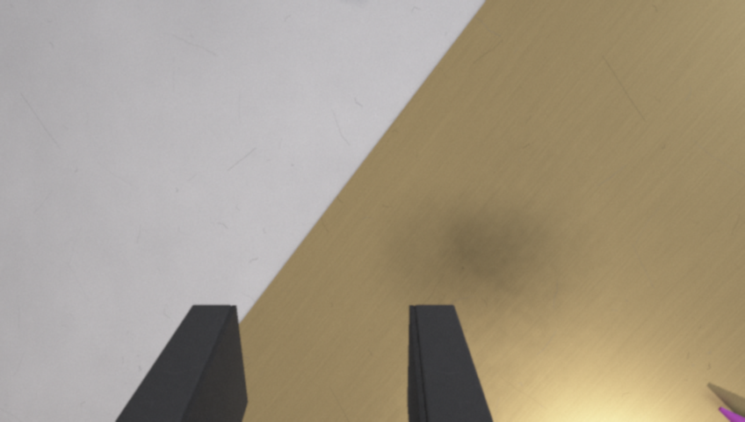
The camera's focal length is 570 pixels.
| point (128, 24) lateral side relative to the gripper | left |
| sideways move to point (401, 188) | 1.9cm to the right |
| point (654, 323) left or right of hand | right |
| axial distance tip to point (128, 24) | 17.2cm |
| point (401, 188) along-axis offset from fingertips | 12.1cm |
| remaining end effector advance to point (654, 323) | 8.6cm |
